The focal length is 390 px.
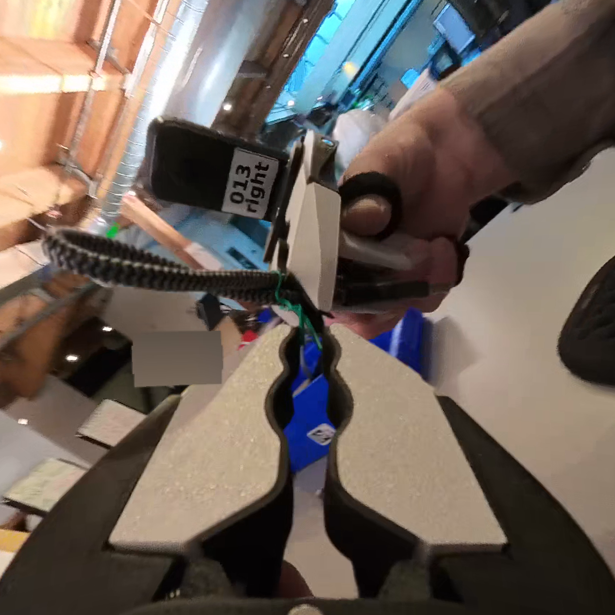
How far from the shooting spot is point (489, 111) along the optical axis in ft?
0.809

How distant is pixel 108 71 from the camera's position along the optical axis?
3.781 meters

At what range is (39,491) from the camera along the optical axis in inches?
50.17

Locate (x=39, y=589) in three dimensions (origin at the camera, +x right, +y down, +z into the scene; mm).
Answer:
(-39, 41, 52)

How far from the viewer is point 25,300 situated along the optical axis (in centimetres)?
507.7

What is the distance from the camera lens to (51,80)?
318.9 cm

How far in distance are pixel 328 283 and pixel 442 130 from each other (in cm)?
16.6

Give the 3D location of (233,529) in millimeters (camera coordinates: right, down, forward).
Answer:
(-12, 37, 61)

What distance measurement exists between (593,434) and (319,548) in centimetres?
28.5

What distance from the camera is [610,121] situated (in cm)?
24.0

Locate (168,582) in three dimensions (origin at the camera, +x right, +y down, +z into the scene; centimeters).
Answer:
(-2.1, 4.2, 5.4)

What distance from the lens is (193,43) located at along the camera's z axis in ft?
12.758

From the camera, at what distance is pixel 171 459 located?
2.90 inches

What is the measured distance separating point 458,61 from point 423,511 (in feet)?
15.922

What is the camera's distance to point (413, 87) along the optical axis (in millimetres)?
1761
